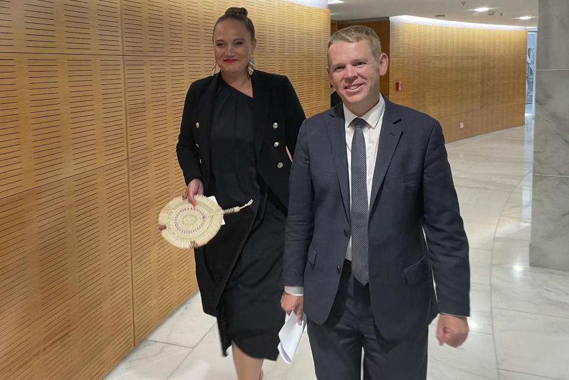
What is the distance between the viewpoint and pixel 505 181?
8.55 metres

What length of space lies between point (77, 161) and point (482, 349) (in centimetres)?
266

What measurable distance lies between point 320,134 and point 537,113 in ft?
11.4

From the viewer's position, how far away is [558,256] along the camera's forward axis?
15.4 ft

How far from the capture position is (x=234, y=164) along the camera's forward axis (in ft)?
8.22

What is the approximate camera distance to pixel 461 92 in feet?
44.1

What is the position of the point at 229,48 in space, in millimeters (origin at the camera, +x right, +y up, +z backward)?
(-245, 632, -2395)

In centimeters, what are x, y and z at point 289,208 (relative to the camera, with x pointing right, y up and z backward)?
(2, -6, -187)

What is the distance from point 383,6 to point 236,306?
7670 mm

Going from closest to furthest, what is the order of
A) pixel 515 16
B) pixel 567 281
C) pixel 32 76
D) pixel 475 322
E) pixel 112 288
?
pixel 32 76 → pixel 112 288 → pixel 475 322 → pixel 567 281 → pixel 515 16

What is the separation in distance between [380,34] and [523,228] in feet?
20.4

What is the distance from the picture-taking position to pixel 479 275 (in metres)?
4.67

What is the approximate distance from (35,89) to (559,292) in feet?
13.2

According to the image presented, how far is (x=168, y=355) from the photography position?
3.39m

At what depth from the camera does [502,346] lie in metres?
3.44

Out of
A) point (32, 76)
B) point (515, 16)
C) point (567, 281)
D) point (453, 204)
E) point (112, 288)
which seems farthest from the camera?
point (515, 16)

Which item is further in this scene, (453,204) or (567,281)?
(567,281)

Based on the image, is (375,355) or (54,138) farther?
(54,138)

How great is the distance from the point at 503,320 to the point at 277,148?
2.33m

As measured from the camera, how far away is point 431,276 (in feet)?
5.98

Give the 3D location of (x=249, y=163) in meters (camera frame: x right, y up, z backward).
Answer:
(-0.16, 0.12, -2.50)

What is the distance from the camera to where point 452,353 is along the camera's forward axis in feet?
11.0

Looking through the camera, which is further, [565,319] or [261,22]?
[261,22]
